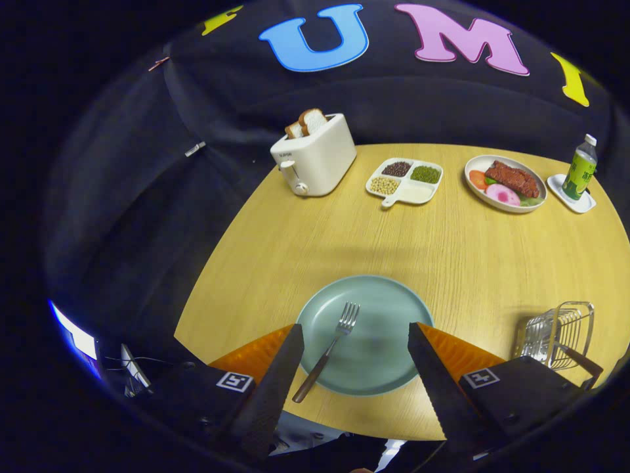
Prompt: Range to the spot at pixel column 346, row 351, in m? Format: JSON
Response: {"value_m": 0.257}

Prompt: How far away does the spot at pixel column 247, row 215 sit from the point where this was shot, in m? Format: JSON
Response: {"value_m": 0.607}

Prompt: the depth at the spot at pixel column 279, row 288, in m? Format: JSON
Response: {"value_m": 0.383}

